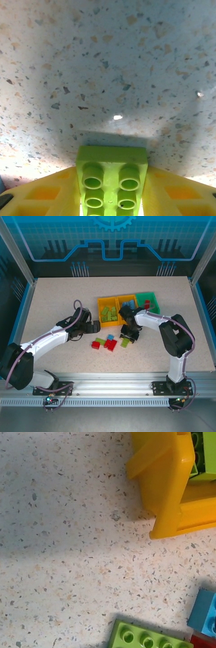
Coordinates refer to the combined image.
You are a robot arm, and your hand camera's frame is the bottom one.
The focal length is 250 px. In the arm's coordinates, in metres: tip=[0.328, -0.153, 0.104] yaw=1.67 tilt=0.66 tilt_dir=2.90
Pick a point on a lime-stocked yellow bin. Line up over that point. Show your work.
Lime-stocked yellow bin: pixel (159, 449)
Where the gripper would land: (67, 588)
Offset right in the image ≈ 0.043 m
Offset up in the image ≈ 0.084 m
Image right, in the arm's axes = (cos(yaw), sin(yaw)) = (cos(1.67), sin(1.67)) = (-0.099, 0.995)
Image up, in the arm's axes = (-sin(yaw), cos(yaw)) = (-0.995, -0.099)
Move = offset right × image right + offset up × image up = 0.043 × (-0.099, 0.995) + 0.084 × (-0.995, -0.099) = (-0.088, 0.034) m
Target = tip + move = (0.328, -0.153) + (-0.088, 0.034) = (0.240, -0.119) m
Length of the move = √((-0.088)² + 0.034²) = 0.094 m
Lined up before the move (within 0.02 m)? 0.094 ≥ 0.02, so no
